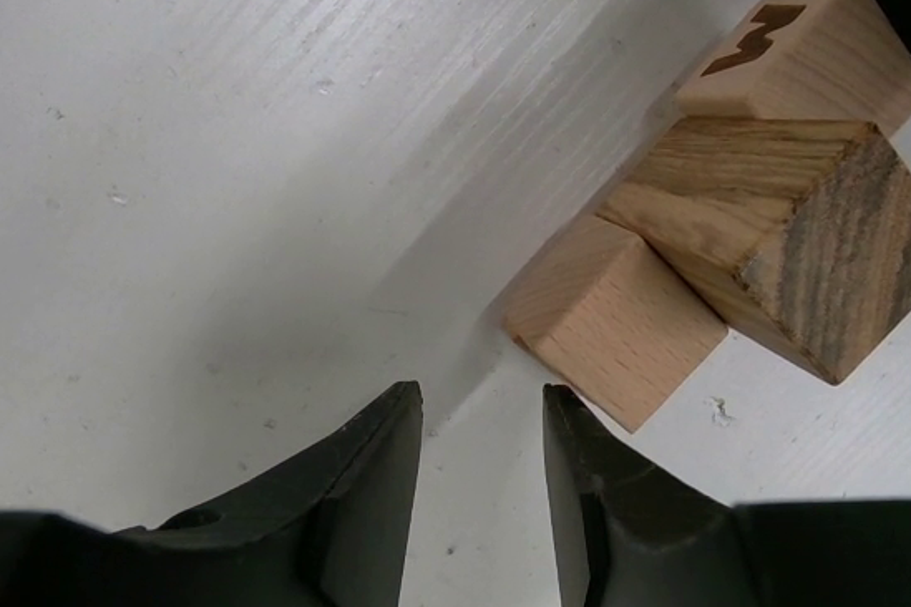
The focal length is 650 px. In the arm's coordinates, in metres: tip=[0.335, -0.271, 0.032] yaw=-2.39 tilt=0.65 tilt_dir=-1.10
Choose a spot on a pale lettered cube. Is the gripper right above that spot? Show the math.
Pale lettered cube: at (805, 58)
Where the gripper would land: (465, 370)
Gap right in the image ≈ 0.056 m
Gap up in the image ≈ 0.071 m
Image right, in the arm's axes = (cos(yaw), sin(yaw)) = (cos(-2.39), sin(-2.39)) = (-0.731, -0.683)
Image up, in the arm's axes = (-sin(yaw), cos(yaw)) = (0.683, -0.731)
Move = gap right × image right + gap up × image up = 0.056 × (-0.731, -0.683) + 0.071 × (0.683, -0.731) = (0.008, -0.090) m
Target = tip + move = (0.335, -0.271) + (0.008, -0.090) = (0.343, -0.361) m
Length of the move = √(0.008² + (-0.090)²) = 0.090 m
Lined up (within 0.02 m)? 0.090 ≥ 0.02, so no
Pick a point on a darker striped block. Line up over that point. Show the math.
Darker striped block: at (789, 236)
Where the gripper would land: (465, 370)
Gap right in the image ≈ 0.035 m
Gap up in the image ≈ 0.044 m
Image right, in the arm's axes = (cos(yaw), sin(yaw)) = (cos(-2.39), sin(-2.39)) = (-0.731, -0.683)
Image up, in the arm's axes = (-sin(yaw), cos(yaw)) = (0.683, -0.731)
Move = gap right × image right + gap up × image up = 0.035 × (-0.731, -0.683) + 0.044 × (0.683, -0.731) = (0.004, -0.056) m
Target = tip + move = (0.335, -0.271) + (0.004, -0.056) = (0.339, -0.327) m
Length of the move = √(0.004² + (-0.056)²) = 0.056 m
Lined up already (within 0.02 m)? 0.056 ≥ 0.02, so no
